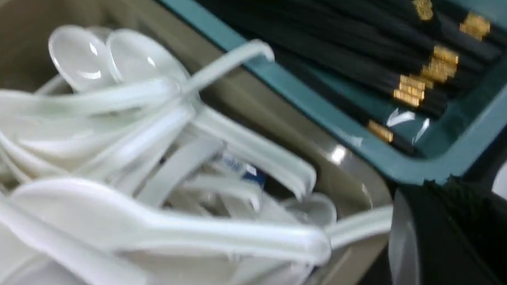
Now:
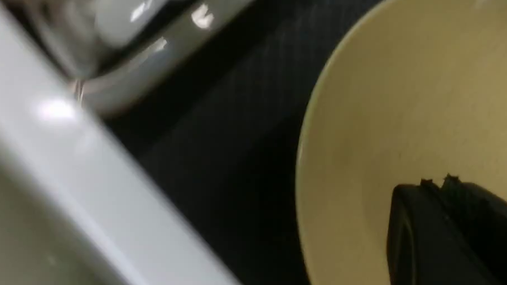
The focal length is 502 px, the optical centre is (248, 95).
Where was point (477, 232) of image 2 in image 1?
on the gripper
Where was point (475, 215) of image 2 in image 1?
on the gripper
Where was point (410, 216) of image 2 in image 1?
on the gripper
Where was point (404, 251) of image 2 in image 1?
on the gripper
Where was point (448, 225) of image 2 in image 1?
on the gripper
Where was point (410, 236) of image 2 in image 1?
on the gripper
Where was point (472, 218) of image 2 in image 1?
on the gripper
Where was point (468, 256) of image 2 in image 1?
on the gripper
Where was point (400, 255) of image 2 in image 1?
on the gripper
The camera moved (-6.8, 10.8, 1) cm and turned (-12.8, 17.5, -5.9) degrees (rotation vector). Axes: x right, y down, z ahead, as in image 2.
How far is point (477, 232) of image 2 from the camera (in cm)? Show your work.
In image 1: it moves with the camera, so can't triangulate
Depth ≈ 9.4 cm
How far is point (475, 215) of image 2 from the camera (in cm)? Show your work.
In image 1: it moves with the camera, so can't triangulate
Depth ≈ 9.8 cm
